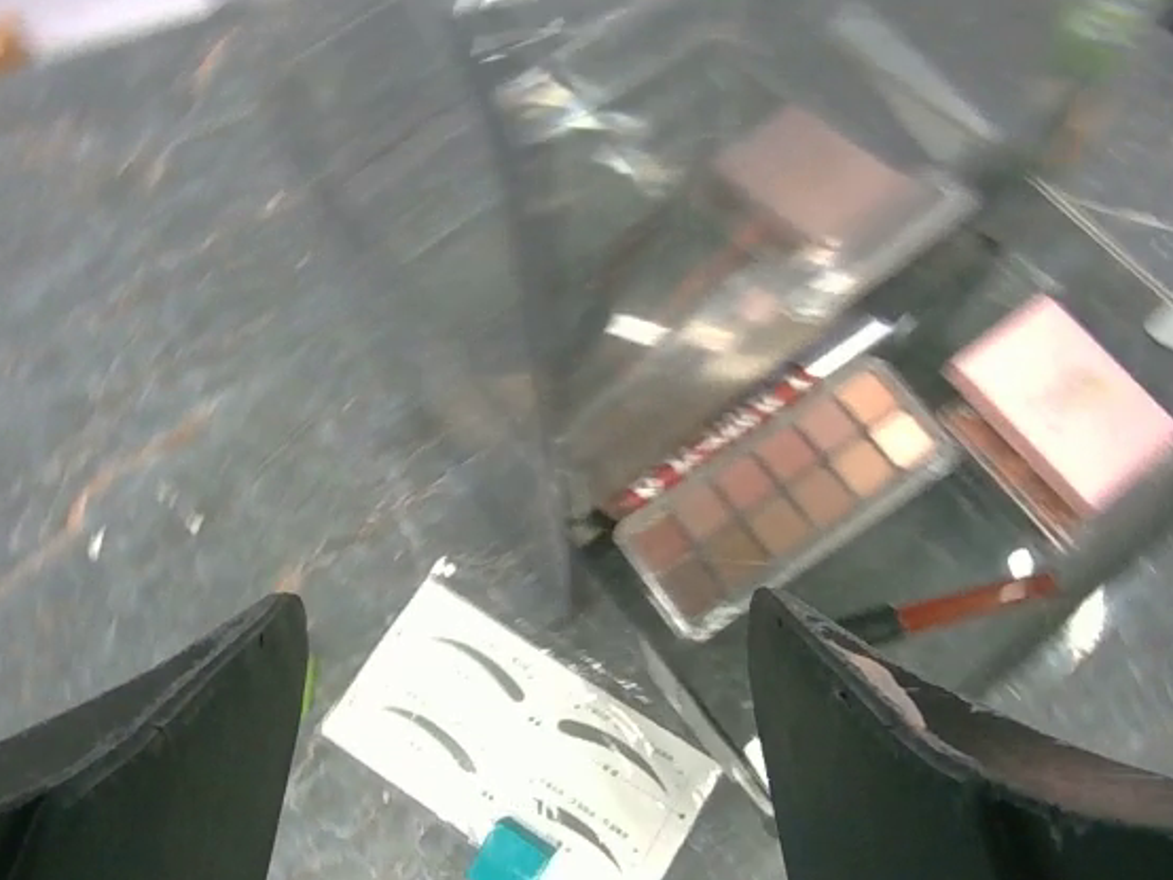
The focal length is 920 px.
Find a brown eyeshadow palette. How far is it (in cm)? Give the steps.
Position in the image: (841, 460)
Opposite edges: (648, 589), (921, 404)
Span in the image = sqrt((921 - 648)^2 + (589 - 404)^2) = 330 px
Physical span: about 13.2 cm
Distance = focal length * physical span / span in the image = 920 * 13.2 / 330 = 36.8 cm
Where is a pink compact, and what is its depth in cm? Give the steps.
Position in the image: (1053, 392)
Opposite edges: (990, 331), (1138, 479)
Span in the image = sqrt((1138 - 990)^2 + (479 - 331)^2) = 209 px
Physical span: about 7.6 cm
Distance = focal length * physical span / span in the image = 920 * 7.6 / 209 = 33.5 cm
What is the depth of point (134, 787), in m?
0.084
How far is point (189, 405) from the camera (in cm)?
45.2
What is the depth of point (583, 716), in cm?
38.8
